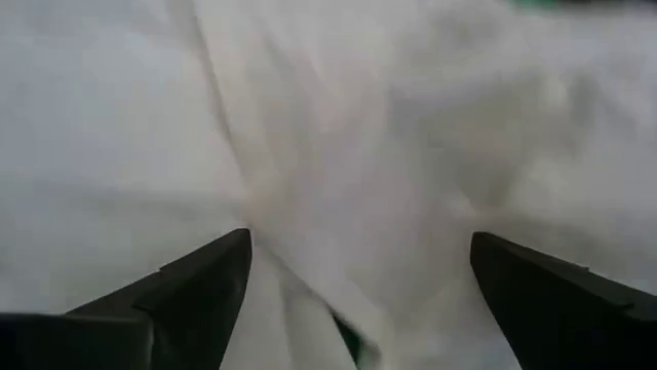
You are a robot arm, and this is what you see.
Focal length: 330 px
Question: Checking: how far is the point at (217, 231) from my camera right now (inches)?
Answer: Roughly 5.2 inches.

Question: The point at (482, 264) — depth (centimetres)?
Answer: Roughly 10.1 centimetres.

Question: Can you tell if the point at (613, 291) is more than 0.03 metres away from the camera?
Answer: Yes.

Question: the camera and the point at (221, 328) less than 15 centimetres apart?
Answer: Yes.

